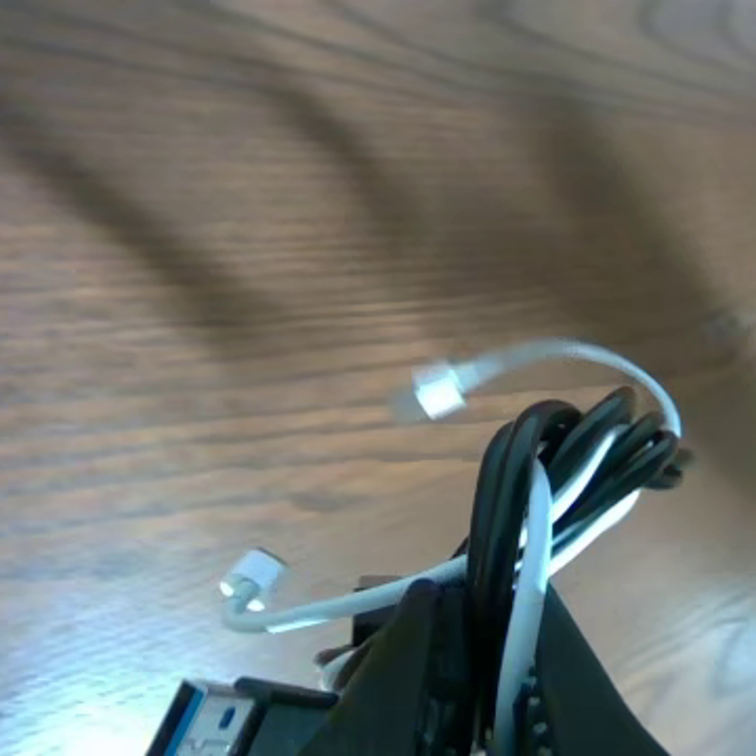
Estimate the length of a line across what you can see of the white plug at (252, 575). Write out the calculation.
Actual size ~ 2.1 cm
Opposite edges: (239, 599), (266, 552)
Size in pixels = sqrt((266 - 239)**2 + (599 - 552)**2) = 54 px
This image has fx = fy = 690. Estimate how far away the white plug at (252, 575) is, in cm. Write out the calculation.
Distance from the camera = focal length * actual size / size in pixels = 690 * 2.1 / 54 = 26.8 cm
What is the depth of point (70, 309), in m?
0.253
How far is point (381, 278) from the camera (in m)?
0.333
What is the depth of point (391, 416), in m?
0.334
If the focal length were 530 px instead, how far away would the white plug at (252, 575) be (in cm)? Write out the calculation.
Distance from the camera = focal length * actual size / size in pixels = 530 * 2.1 / 54 = 20.6 cm
